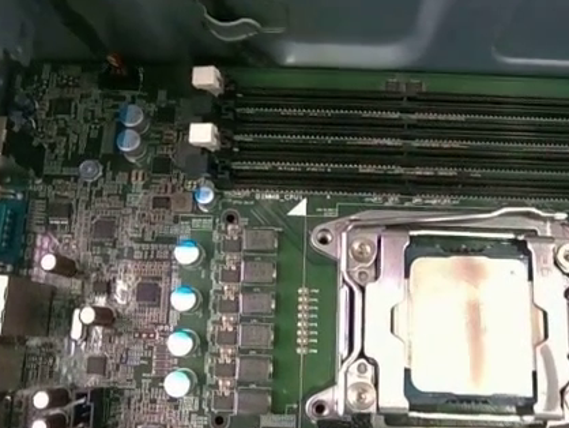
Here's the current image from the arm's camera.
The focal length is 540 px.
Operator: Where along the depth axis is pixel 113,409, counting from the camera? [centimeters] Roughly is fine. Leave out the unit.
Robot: 17
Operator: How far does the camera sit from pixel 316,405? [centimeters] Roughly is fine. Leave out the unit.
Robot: 17
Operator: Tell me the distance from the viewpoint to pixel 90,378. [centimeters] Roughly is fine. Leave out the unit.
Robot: 18
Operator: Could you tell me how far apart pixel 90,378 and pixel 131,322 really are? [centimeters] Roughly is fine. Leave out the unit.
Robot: 2
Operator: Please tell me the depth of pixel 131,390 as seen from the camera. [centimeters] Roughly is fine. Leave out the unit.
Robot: 17
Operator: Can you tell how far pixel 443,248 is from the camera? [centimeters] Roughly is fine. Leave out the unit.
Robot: 18
